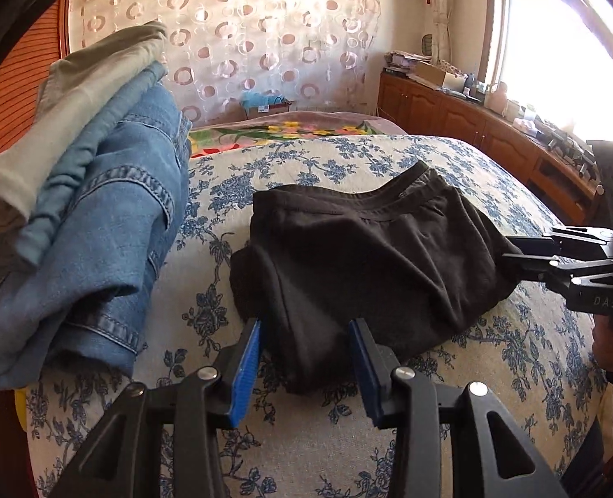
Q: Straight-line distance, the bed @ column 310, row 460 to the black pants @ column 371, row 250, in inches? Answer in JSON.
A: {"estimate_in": 4.6}
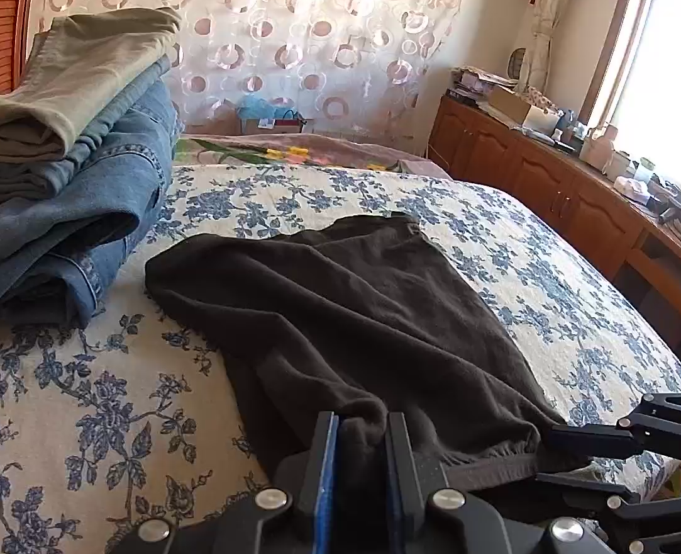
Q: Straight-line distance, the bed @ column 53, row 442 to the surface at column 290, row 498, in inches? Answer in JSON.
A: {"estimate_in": 6.1}
